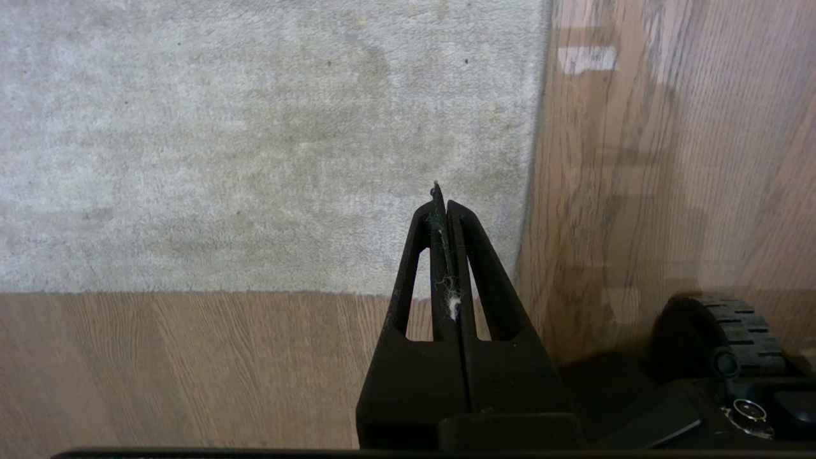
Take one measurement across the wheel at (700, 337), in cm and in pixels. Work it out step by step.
Real size ≈ 13.8 cm
Opposite edges: (651, 340), (771, 333)
Size in pixels = √((771 - 651)² + (340 - 333)²) = 120 px
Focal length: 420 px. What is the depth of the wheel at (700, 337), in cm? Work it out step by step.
Distance from the camera = focal length · real size / size in pixels = 420 · 13.8 / 120 = 48.3 cm
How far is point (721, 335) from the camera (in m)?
0.43
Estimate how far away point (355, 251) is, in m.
0.50
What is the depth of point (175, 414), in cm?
64.1
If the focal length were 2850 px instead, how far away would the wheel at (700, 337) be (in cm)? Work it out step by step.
Distance from the camera = focal length · real size / size in pixels = 2850 · 13.8 / 120 = 327.8 cm
